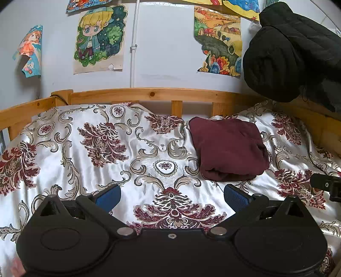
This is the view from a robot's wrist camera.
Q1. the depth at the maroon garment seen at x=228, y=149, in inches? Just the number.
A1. 16.0

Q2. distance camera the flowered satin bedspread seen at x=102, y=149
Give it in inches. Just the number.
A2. 17.1

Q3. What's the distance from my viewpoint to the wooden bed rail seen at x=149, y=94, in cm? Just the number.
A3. 65.2

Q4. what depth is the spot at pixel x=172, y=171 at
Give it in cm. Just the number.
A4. 41.4

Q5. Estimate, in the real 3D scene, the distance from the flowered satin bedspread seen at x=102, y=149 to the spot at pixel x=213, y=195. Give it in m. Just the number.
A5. 0.328

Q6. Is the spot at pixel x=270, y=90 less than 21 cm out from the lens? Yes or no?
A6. no

